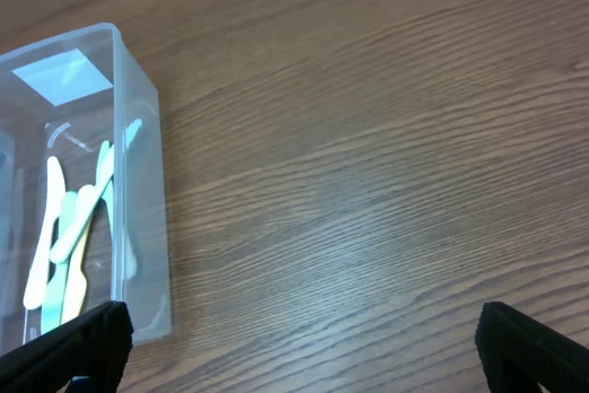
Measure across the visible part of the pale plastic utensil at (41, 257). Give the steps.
Physical span: about 16.8 cm
Opposite edges: (33, 308), (58, 163)
Span in the image = sqrt((58 - 33)^2 + (308 - 163)^2) = 147 px
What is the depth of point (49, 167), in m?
0.437
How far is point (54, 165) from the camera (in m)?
0.437
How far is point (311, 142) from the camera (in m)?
0.384
